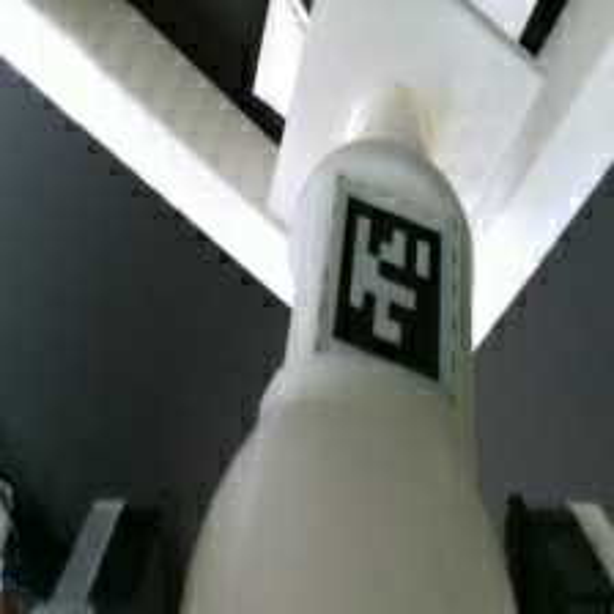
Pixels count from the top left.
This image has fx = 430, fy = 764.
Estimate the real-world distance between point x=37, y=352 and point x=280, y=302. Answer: approx. 18.1 cm
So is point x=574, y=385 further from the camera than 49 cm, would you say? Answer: no
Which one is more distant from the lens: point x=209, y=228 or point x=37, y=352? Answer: point x=37, y=352
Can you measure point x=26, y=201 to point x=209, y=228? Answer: approx. 12.9 cm
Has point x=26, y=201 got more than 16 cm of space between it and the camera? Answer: yes
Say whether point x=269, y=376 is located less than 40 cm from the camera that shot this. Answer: yes
